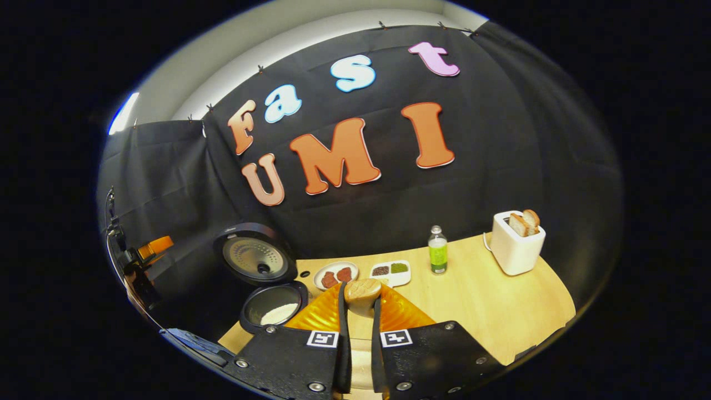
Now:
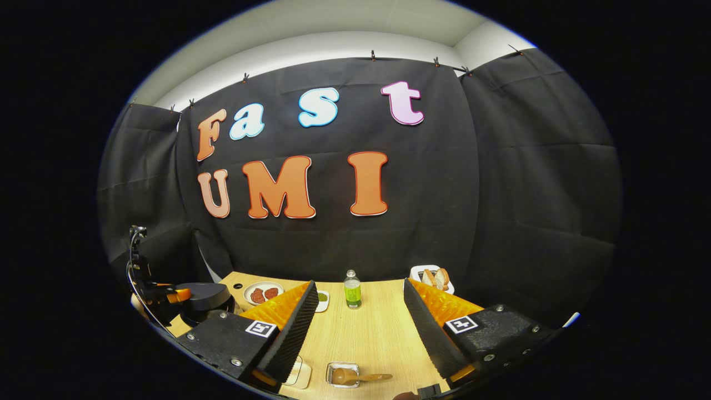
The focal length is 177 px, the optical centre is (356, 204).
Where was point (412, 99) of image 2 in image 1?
[441, 55]
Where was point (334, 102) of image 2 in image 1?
[368, 66]
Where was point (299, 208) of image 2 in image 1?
[361, 171]
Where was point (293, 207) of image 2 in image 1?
[355, 172]
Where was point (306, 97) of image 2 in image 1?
[337, 66]
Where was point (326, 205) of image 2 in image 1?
[390, 163]
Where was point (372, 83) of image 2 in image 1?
[396, 46]
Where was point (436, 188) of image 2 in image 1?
[494, 133]
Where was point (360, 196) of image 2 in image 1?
[424, 147]
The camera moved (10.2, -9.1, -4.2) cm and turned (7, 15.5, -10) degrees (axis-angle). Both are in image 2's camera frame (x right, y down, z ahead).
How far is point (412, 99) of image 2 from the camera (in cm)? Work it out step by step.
Same point in image 1: (441, 55)
Lens distortion: too large to triangulate
Depth ≈ 66.6 cm
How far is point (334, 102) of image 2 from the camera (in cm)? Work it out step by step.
Same point in image 1: (368, 66)
Lens distortion: too large to triangulate
Depth ≈ 67.7 cm
